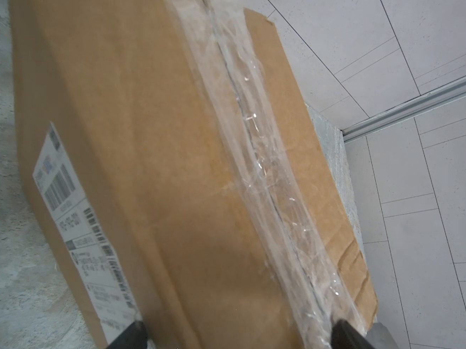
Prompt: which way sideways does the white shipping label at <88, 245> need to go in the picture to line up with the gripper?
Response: right

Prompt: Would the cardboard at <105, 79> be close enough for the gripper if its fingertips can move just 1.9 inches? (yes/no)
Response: no

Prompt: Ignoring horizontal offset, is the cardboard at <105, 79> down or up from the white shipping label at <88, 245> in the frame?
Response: up

